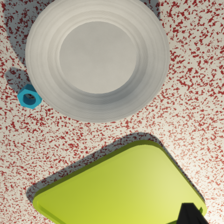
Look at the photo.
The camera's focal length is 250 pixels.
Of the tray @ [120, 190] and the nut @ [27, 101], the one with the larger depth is the tray.
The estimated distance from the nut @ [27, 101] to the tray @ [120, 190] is 21.9 cm.
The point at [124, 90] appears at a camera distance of 30.7 cm.
